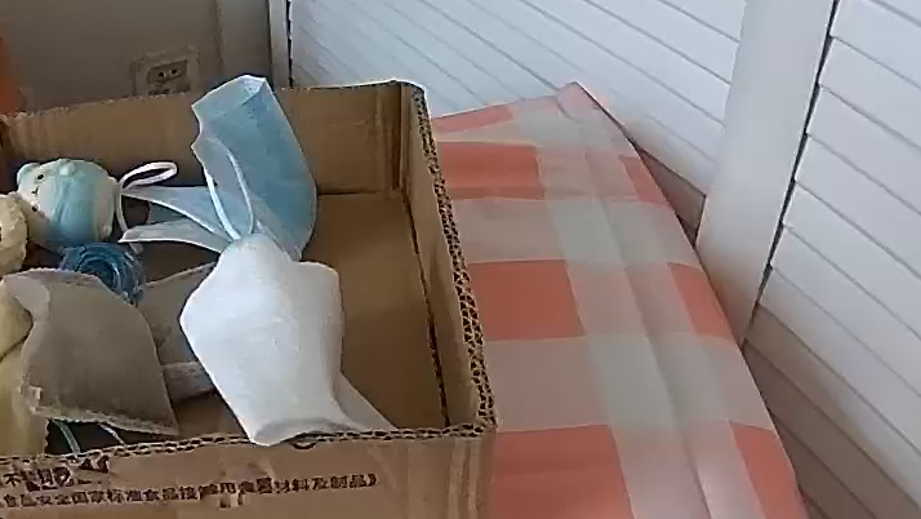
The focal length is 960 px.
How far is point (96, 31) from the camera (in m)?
1.07
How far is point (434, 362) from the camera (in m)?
0.40
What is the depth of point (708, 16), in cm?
47.9
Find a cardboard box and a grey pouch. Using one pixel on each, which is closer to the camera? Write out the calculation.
Cardboard box: at (204, 511), depth ≈ 29.2 cm
Grey pouch: at (90, 359), depth ≈ 35.7 cm
Compare the depths: 29.2 < 35.7
Closer: cardboard box
